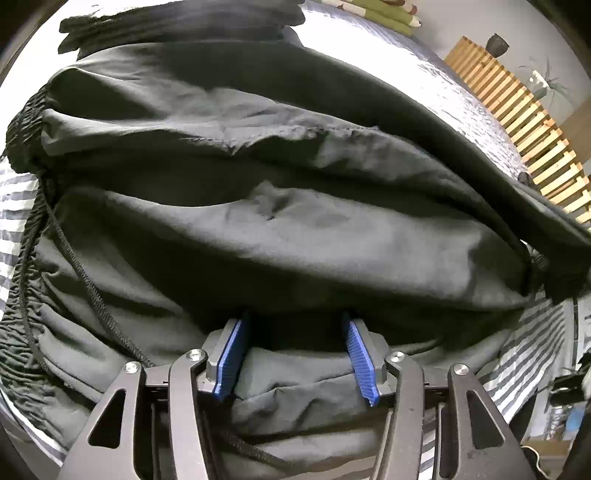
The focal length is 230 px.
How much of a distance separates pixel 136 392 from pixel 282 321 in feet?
0.262

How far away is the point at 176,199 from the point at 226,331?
66 millimetres

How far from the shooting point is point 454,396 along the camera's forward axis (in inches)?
1.92

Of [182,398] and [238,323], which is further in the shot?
[238,323]

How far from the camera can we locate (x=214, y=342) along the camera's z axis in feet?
0.280

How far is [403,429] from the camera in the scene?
0.135 feet

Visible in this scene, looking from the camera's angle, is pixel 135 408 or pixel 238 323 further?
pixel 238 323

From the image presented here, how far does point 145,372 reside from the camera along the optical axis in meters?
0.062

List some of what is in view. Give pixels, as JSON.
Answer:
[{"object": "elastic waistband", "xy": [26, 122]}, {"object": "black drawstring", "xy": [92, 292]}]

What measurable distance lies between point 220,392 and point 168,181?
97 mm

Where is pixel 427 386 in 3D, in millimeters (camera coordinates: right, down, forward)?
(45, 47, 59)

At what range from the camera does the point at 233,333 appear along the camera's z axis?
0.091 m

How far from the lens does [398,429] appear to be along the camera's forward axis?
41 mm

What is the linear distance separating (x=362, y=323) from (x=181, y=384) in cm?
8.0

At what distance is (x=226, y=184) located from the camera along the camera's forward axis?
0.099 meters

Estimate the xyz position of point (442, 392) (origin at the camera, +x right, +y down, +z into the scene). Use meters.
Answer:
(0.052, 0.051, 0.057)

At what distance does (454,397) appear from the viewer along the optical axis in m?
0.048
